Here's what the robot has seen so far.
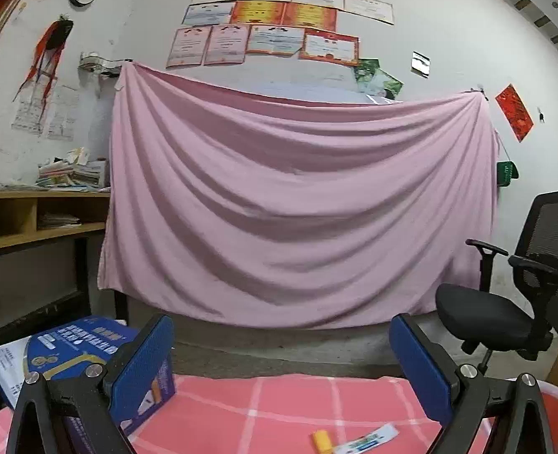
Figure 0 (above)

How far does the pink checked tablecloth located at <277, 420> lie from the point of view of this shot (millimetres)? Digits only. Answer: 224
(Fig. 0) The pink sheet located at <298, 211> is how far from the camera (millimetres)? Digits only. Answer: 947
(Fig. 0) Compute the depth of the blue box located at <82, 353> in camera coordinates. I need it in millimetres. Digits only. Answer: 164
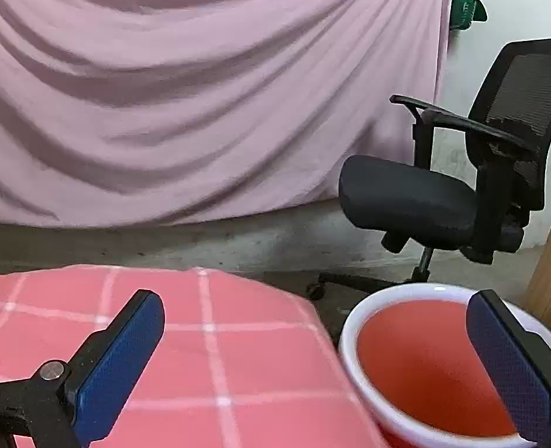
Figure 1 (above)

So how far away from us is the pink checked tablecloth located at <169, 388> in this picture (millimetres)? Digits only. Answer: 240
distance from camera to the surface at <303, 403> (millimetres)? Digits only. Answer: 240
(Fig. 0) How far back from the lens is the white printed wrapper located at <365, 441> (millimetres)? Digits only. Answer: 189
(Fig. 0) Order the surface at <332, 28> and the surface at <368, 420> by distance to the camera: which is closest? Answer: surface at <368, 420>
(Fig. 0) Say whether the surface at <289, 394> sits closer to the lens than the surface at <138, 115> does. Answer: Yes.
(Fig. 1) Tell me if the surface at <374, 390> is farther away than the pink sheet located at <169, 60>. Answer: No.
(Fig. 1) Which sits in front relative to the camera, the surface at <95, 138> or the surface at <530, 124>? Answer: surface at <530, 124>
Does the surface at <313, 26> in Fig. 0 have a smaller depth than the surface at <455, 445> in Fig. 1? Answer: No.
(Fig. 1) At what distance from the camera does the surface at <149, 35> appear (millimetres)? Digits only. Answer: 837
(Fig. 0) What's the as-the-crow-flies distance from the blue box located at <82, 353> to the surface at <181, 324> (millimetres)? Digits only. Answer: 995
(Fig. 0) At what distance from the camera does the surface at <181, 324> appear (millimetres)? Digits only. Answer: 1064
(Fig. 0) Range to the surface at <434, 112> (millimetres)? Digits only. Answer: 940
